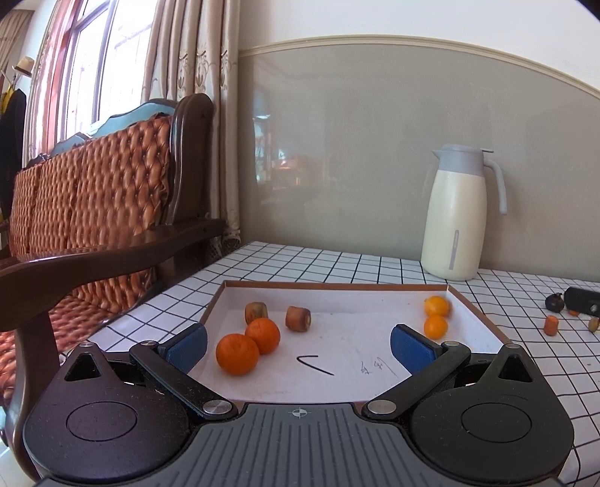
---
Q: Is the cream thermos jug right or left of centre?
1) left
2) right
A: 2
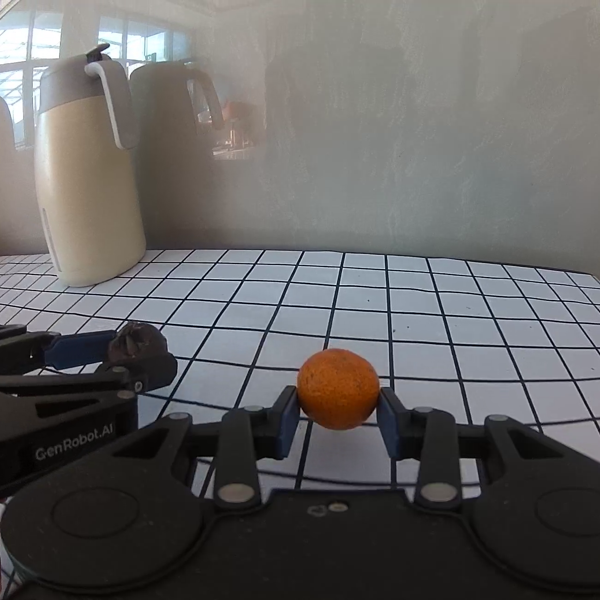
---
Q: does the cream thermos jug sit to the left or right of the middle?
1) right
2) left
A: 2
